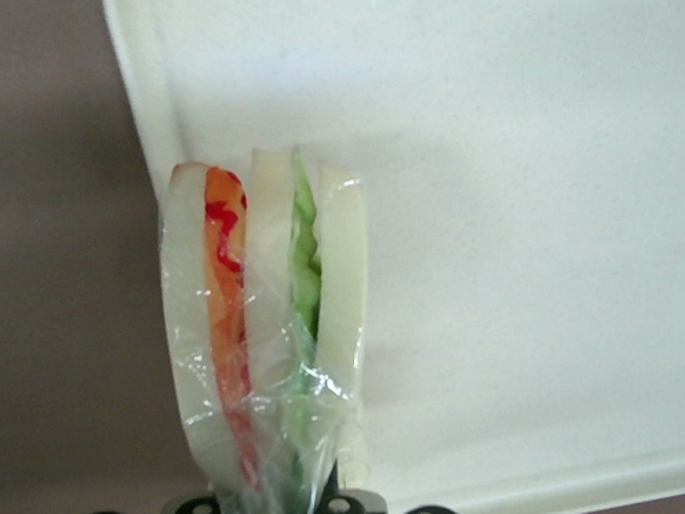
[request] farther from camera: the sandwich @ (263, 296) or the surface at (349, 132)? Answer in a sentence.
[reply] Of the sandwich @ (263, 296) and the surface at (349, 132), the one farther from the camera is the surface at (349, 132).
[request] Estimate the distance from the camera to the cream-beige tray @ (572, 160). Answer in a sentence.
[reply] The range from the camera to the cream-beige tray @ (572, 160) is 7.9 in.
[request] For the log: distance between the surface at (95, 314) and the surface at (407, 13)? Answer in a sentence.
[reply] The distance of the surface at (95, 314) from the surface at (407, 13) is about 6.1 in.
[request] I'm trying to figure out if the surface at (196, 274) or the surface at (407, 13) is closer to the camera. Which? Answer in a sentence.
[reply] For the surface at (196, 274) versus the surface at (407, 13), closer to the camera is the surface at (196, 274).
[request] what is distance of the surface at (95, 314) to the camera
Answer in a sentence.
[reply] The camera is separated from the surface at (95, 314) by 8.1 in.
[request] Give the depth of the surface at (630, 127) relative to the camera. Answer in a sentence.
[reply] Looking through the camera, the surface at (630, 127) is about 7.8 in away.
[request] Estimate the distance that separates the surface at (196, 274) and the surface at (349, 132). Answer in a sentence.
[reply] The surface at (196, 274) and the surface at (349, 132) sit about 3.5 in from each other.
